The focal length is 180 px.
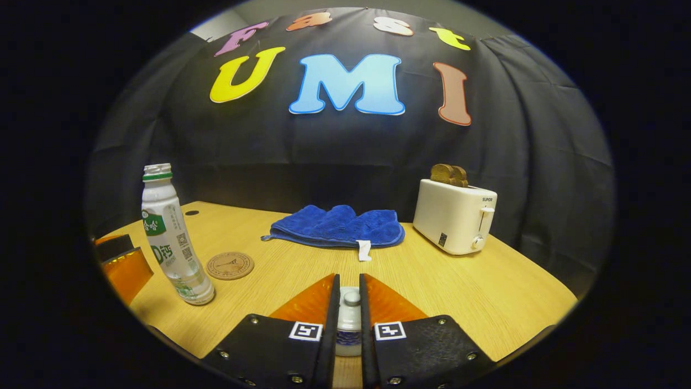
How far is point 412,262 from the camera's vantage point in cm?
30.1

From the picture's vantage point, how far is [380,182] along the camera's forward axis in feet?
1.828

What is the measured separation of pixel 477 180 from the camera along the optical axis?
21.70 inches

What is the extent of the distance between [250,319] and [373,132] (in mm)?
571

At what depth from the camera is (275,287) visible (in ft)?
0.673

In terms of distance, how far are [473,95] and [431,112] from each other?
0.981ft

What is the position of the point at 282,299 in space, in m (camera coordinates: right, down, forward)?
(-0.082, 0.154, 0.180)

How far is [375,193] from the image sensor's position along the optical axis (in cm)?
56.5

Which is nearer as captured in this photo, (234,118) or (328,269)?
(328,269)

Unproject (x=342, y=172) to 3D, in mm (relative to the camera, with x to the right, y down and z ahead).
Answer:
(-10, -79, 552)

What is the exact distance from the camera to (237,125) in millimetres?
521

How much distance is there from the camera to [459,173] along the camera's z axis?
1.257 feet

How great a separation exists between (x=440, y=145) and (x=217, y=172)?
83.6 centimetres

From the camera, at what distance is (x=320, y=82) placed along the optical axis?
498 millimetres

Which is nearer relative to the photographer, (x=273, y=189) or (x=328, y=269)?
(x=328, y=269)

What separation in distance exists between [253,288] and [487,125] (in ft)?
3.046

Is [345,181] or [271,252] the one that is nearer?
[271,252]

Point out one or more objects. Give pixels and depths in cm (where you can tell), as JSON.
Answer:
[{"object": "water bottle", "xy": [172, 238]}, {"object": "round coaster", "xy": [229, 265], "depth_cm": 23.0}, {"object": "teapot lid", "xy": [350, 313]}]
